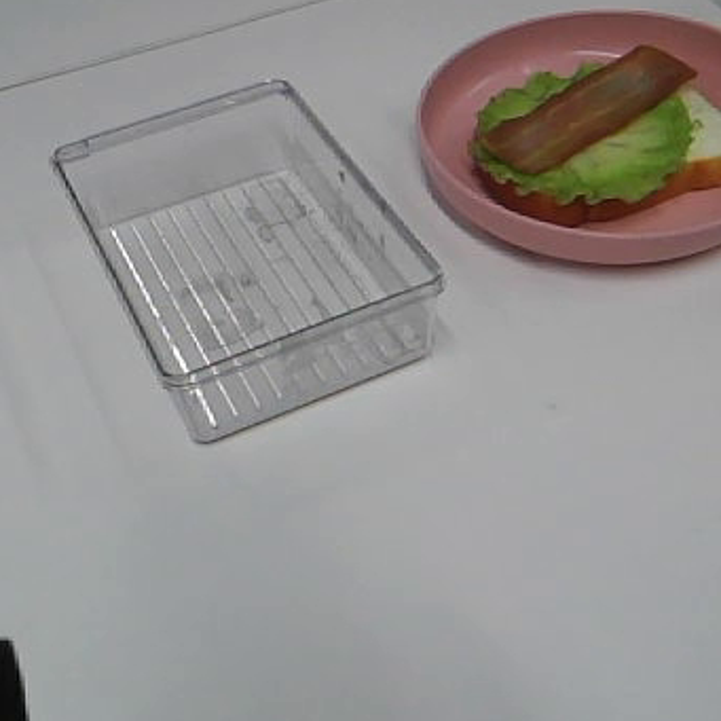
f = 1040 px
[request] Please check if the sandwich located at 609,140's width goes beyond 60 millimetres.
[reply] Yes
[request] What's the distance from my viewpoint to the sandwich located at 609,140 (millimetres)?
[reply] 552 millimetres
